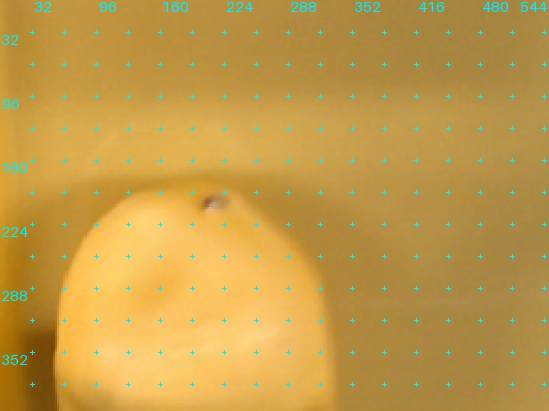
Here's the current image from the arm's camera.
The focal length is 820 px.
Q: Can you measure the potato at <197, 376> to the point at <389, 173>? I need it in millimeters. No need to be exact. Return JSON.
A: {"result_mm": 71}
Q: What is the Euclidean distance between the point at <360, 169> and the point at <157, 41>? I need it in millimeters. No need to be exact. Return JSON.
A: {"result_mm": 58}
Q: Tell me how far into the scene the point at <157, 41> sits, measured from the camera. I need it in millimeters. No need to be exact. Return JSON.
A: {"result_mm": 176}
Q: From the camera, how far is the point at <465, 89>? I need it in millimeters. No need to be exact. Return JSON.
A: {"result_mm": 197}
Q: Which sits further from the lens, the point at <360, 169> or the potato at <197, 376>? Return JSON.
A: {"result": "point at <360, 169>"}
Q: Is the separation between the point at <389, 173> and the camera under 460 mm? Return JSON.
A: {"result": true}
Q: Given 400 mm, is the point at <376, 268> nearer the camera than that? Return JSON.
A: {"result": true}
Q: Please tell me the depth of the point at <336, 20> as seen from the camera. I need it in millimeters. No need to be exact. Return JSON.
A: {"result_mm": 183}
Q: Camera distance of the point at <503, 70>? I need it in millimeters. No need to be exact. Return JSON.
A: {"result_mm": 197}
